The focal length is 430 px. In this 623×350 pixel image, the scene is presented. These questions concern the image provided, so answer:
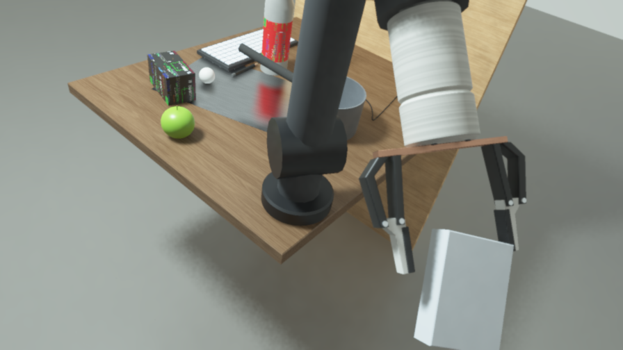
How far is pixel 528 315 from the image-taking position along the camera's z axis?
1578 mm

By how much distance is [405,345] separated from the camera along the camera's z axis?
1418mm

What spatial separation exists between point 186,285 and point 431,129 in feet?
4.26

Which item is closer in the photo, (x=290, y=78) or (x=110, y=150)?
(x=290, y=78)

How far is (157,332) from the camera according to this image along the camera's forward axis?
133.1 cm

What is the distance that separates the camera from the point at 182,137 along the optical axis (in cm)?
92.2

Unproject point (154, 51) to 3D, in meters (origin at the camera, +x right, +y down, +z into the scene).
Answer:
(-0.973, -0.770, 2.686)

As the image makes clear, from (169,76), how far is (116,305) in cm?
81.0

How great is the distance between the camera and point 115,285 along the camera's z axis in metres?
1.43

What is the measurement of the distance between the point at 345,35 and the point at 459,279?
1.167 ft

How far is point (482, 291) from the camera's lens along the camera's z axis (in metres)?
0.37

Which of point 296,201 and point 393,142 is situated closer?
point 296,201

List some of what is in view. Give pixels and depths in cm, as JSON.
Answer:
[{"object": "ball", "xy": [206, 75], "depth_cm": 110.0}, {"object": "box", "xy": [172, 78], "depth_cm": 98.6}]

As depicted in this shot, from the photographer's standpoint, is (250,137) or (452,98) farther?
(250,137)

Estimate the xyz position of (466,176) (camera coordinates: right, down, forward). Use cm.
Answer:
(77.7, 0.9, 216.4)

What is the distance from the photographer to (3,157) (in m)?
1.80

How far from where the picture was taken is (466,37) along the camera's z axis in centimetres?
120.6

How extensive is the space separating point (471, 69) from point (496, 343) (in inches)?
40.18
